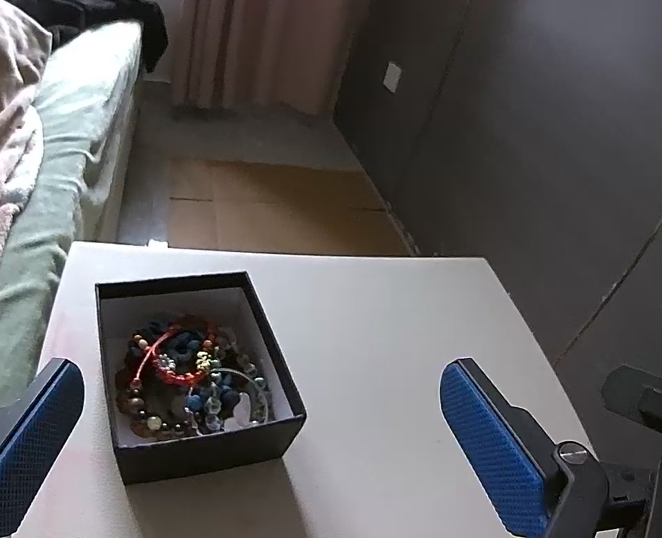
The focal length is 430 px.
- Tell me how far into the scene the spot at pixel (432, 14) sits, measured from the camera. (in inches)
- 42.6 inches
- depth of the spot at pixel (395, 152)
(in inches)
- 52.5 inches
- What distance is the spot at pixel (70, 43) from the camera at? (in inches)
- 28.9 inches
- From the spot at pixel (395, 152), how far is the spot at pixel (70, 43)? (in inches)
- 39.5 inches
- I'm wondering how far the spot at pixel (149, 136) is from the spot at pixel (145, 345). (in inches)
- 52.4 inches
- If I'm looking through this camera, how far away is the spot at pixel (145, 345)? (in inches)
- 9.3 inches
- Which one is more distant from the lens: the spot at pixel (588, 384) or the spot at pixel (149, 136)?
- the spot at pixel (149, 136)
